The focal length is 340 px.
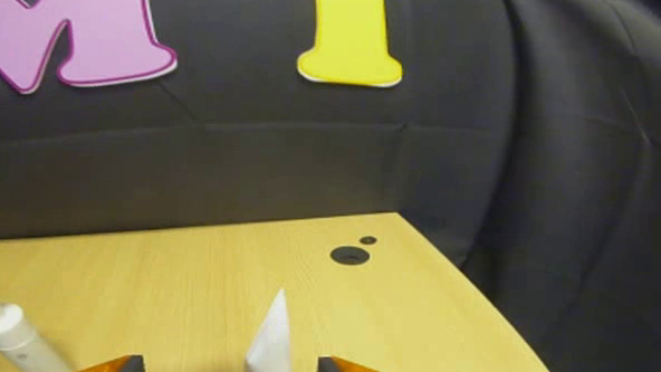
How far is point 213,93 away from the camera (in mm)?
441

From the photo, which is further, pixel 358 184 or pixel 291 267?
pixel 358 184

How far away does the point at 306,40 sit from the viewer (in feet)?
1.474

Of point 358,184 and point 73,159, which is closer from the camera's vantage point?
point 73,159

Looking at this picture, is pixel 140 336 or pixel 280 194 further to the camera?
pixel 280 194

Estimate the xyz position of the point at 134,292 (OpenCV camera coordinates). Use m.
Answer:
(-0.229, 0.139, 0.332)

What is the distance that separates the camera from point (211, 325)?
0.300 meters

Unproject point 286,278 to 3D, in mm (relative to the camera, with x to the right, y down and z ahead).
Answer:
(-52, 127, 397)

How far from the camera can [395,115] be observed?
1.815 ft

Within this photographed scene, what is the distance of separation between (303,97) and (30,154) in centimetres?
43.0

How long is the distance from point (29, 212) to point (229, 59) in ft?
1.436

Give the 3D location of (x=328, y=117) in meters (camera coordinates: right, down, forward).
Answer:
(0.003, -0.121, 0.519)

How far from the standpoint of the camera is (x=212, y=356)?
0.260 metres

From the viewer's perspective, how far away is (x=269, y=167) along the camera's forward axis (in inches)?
20.61

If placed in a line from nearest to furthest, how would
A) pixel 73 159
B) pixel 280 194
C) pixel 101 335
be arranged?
pixel 101 335
pixel 73 159
pixel 280 194

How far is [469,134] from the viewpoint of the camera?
2.038 feet

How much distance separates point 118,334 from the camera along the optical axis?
0.264 m

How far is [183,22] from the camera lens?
1.233 feet

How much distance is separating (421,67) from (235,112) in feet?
1.081

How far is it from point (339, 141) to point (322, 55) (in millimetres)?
161

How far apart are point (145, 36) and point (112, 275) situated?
0.379 meters

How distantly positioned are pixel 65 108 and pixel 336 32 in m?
0.414

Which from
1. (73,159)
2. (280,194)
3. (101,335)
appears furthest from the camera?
(280,194)
